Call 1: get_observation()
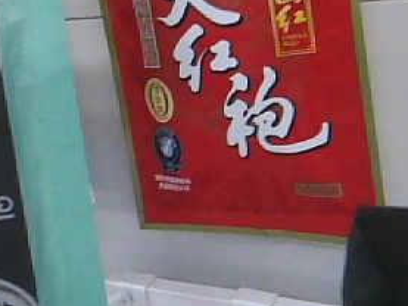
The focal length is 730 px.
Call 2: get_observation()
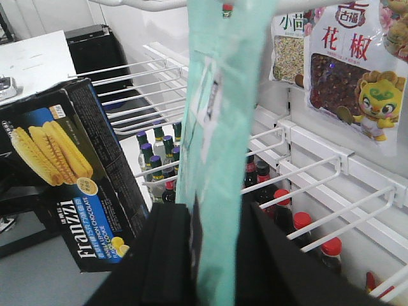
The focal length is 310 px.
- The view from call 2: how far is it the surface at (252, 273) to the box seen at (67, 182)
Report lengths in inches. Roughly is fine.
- 10 inches
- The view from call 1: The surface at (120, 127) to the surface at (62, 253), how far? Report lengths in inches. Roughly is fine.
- 12 inches
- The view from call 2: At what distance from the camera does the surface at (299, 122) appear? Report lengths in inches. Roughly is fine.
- 23 inches
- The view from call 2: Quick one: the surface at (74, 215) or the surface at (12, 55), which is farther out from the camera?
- The surface at (12, 55)
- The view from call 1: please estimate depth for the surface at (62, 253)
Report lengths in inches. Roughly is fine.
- 8 inches
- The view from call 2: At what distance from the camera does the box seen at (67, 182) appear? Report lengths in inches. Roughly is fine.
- 12 inches
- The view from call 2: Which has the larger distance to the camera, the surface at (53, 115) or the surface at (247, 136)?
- The surface at (53, 115)
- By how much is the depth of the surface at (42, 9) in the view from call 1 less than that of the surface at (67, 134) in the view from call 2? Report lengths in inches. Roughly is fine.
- 4 inches
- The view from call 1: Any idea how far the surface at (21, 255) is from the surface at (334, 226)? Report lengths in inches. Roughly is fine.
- 9 inches
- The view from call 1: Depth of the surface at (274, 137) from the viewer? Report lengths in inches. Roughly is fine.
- 15 inches
